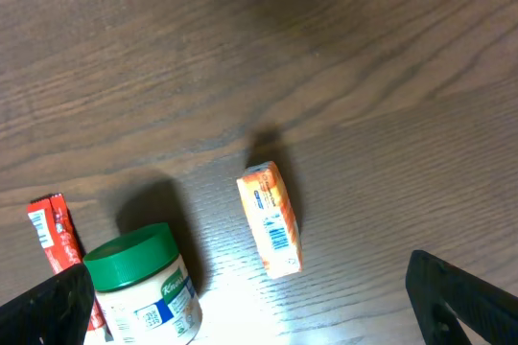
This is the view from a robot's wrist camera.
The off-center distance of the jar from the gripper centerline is 6.5 centimetres left.
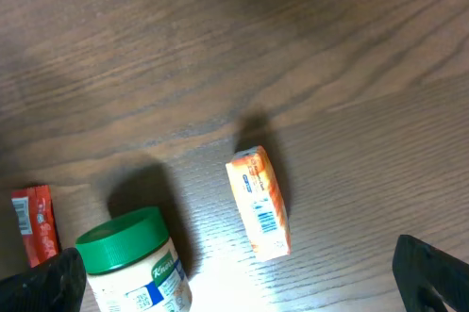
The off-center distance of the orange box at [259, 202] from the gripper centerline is 1.9 centimetres right.
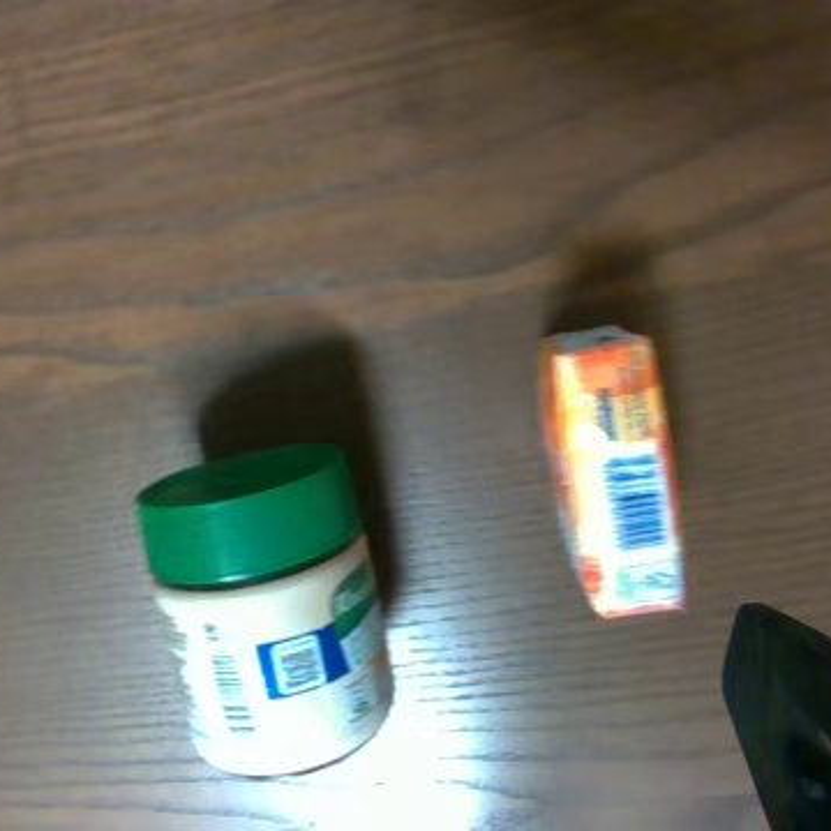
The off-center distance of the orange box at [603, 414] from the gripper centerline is 7.0 centimetres right.
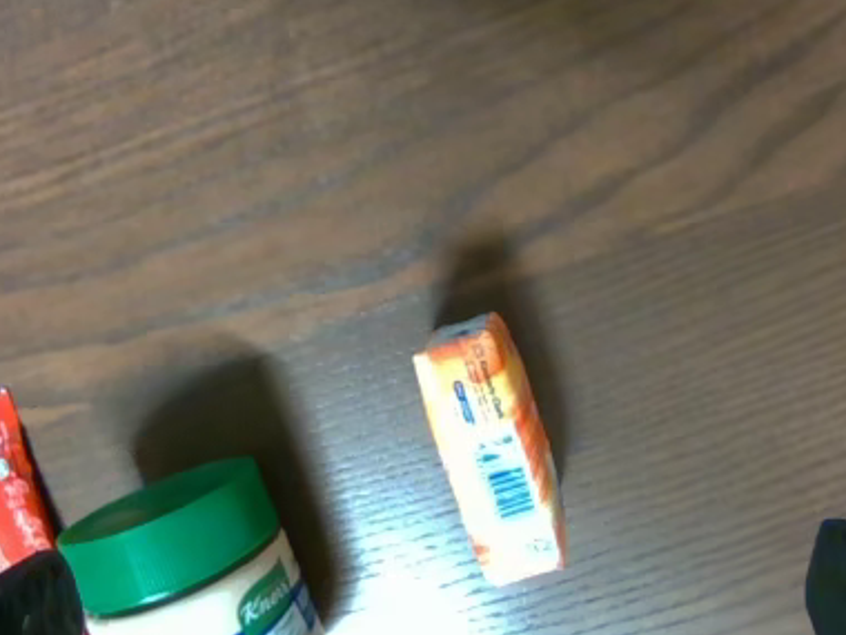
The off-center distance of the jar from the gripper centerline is 6.5 centimetres left.
